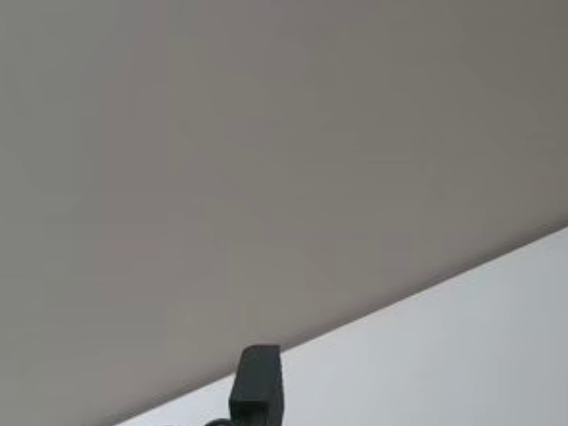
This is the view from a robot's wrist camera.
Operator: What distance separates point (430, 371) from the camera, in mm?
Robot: 369
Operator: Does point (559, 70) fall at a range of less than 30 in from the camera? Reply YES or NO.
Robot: YES
